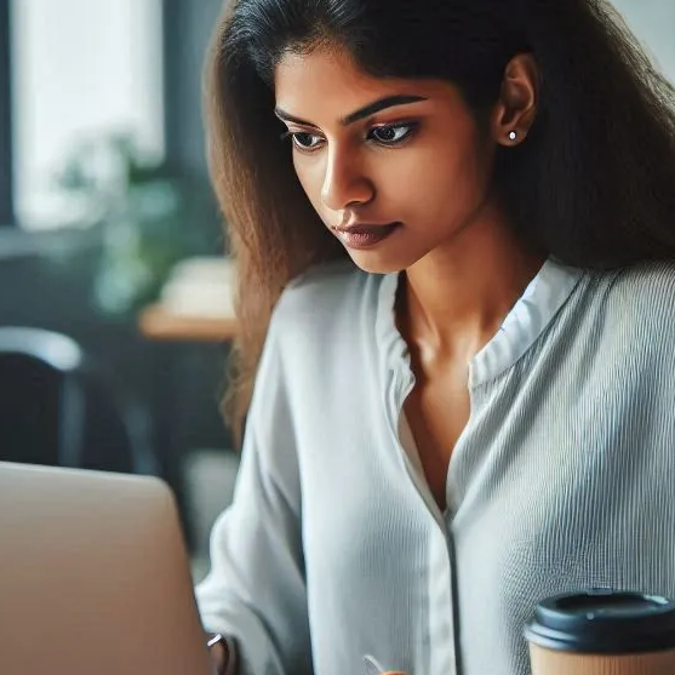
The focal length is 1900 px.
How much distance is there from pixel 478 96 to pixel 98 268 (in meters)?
3.43

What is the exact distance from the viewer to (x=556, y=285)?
1.63 m

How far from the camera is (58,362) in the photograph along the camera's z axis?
126 inches

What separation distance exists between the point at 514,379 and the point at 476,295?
12 cm

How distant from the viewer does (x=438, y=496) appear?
5.41 feet

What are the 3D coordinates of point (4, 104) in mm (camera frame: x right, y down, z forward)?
(-824, -576, 4717)

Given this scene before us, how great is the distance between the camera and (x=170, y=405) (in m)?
5.10

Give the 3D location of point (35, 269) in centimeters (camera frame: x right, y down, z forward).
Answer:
(-76, -17, 480)

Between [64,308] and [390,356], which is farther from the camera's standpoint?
[64,308]

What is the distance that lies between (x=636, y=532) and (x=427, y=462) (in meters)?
0.21

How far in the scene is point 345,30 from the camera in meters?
1.48

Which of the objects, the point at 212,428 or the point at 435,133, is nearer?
the point at 435,133

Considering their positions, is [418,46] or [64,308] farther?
[64,308]

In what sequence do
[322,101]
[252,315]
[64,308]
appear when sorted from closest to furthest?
[322,101] < [252,315] < [64,308]

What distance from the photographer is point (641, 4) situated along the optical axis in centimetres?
527

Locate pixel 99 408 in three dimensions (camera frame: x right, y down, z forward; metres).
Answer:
(-0.61, 0.18, 4.87)

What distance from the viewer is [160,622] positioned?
3.38ft

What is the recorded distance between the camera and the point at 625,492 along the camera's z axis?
1.55 m

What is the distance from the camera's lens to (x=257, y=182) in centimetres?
173

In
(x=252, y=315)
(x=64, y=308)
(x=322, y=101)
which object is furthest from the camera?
(x=64, y=308)

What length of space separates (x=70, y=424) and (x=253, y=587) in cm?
184

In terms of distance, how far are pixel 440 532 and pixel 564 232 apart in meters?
0.28

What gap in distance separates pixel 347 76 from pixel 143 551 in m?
0.57
